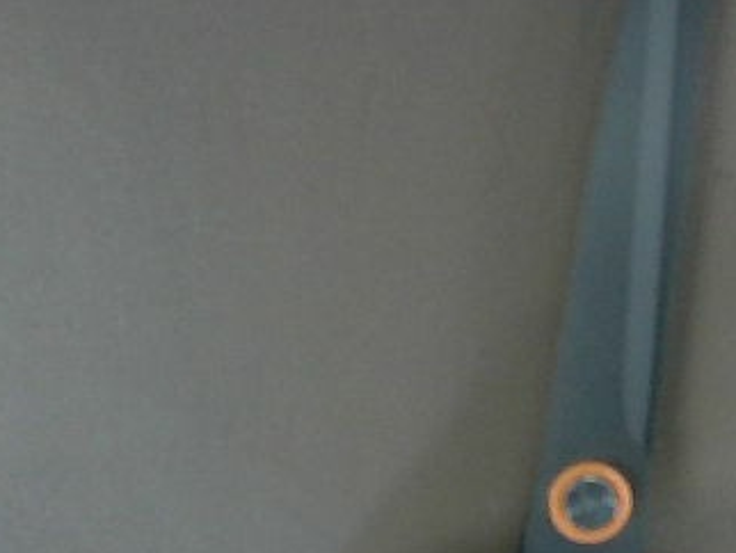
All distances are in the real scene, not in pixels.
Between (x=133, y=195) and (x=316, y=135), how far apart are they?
0.025 meters

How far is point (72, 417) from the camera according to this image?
0.147 m

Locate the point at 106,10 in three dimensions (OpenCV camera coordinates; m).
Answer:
(-0.033, -0.034, 0.141)

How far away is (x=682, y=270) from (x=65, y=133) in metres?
0.082

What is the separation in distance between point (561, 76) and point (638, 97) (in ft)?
0.034

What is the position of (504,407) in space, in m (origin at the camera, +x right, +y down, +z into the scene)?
(0.018, 0.018, 0.140)

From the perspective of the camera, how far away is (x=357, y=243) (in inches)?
5.50

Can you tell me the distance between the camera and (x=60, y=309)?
0.478ft

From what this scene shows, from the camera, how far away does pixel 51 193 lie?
0.144 metres

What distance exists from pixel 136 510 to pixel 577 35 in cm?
8.7

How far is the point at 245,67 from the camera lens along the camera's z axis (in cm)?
13.9

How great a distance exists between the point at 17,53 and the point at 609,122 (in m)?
0.076

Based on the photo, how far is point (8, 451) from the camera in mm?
149

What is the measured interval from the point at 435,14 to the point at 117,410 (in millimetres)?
67

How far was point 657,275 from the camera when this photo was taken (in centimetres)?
13.1

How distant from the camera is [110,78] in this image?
14.1cm

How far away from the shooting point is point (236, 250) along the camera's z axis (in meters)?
0.142

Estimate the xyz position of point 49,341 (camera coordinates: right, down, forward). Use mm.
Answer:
(-43, 9, 146)
